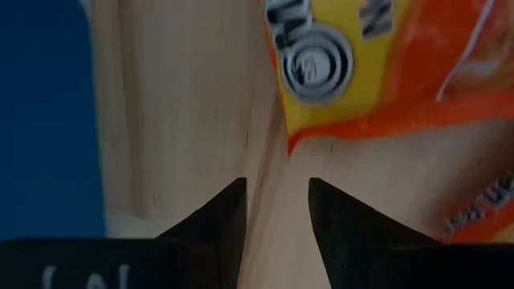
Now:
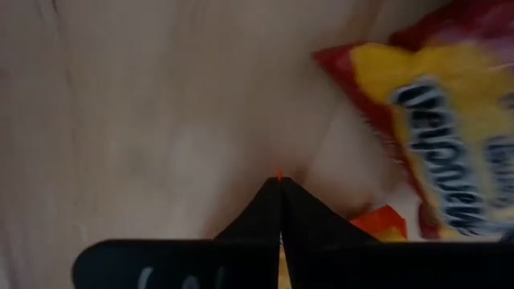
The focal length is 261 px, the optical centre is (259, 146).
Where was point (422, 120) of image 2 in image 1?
moved
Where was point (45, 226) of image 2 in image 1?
[305, 171]
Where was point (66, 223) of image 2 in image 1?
[323, 170]
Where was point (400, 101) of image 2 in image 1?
moved
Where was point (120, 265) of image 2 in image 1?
on the gripper
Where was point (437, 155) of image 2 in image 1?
moved
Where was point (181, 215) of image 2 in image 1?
[429, 178]
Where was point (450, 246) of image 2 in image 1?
on the gripper
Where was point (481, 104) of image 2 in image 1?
out of view
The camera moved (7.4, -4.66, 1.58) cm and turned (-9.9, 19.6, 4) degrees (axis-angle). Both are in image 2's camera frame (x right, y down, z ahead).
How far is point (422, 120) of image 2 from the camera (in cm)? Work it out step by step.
In image 1: it moved, so can't triangulate
Depth by eye ≈ 8.6 cm
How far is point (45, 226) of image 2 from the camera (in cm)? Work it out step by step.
In image 1: (305, 171)
Lens distortion: small
Without the rotation = (305, 171) rotated by (9.9, -19.6, -4) degrees = (215, 125)
Parallax in x = 215 − 45 = 170 px
Pixels from centre = 215 − 259 = -44 px
Depth = (focal length × move right − pixels from centre × move ahead) / parallax = (261 × 7.4 − (-44) × 1.58) / 170 = (1931.4 − (-69.52)) / 170 = 2000.92 / 170 = 11.8 cm
